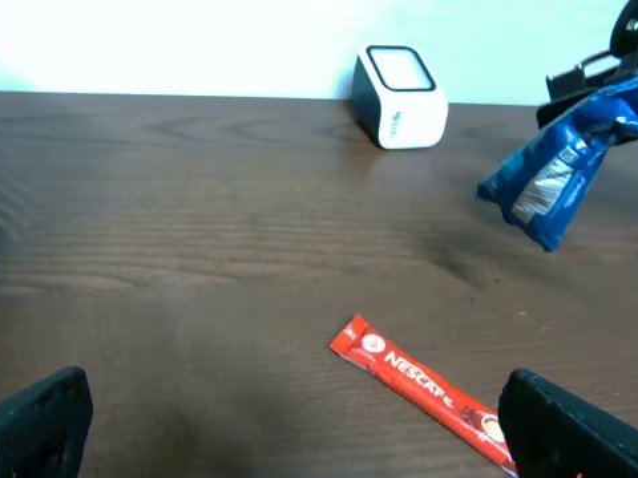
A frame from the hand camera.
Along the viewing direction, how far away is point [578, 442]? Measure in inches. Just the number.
2.9

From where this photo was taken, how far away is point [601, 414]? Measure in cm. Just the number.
7.4

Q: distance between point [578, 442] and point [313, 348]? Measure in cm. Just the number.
22.3

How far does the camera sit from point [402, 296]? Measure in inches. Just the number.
13.3

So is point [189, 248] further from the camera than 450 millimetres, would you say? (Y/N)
N.

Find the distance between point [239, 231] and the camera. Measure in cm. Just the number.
36.9

